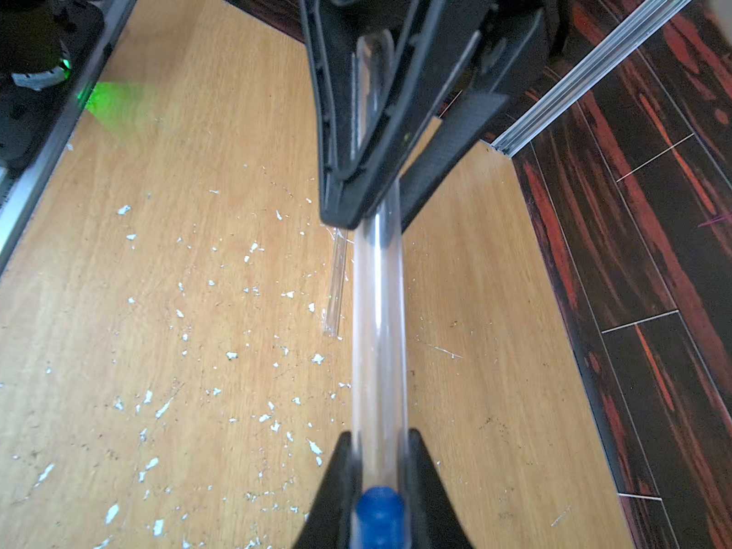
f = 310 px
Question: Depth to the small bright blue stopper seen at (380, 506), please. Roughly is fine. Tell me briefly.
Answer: Looks like 75 mm.

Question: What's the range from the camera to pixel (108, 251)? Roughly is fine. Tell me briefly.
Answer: Around 261 mm.

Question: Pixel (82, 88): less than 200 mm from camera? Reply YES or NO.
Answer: NO

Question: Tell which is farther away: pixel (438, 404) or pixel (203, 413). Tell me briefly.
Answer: That's pixel (438, 404).

